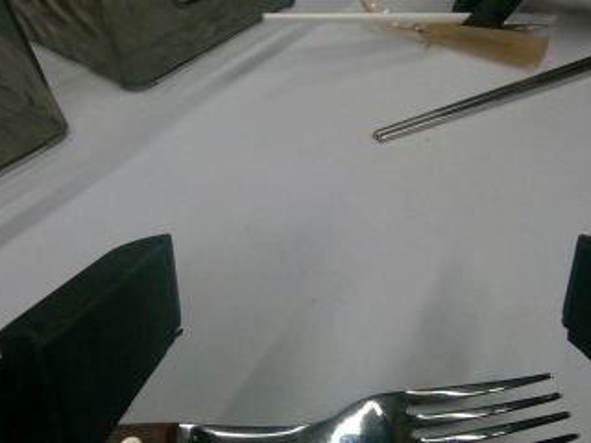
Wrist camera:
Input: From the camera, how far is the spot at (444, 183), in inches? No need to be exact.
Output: 7 in
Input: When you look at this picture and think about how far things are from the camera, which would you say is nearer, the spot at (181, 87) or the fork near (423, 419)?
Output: The fork near (423, 419)
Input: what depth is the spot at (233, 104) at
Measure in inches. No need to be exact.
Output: 8 in
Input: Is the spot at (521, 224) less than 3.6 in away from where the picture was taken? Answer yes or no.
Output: No
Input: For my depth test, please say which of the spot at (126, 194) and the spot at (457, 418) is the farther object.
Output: The spot at (126, 194)
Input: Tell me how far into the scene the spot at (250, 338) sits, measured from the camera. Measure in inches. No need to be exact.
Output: 5 in
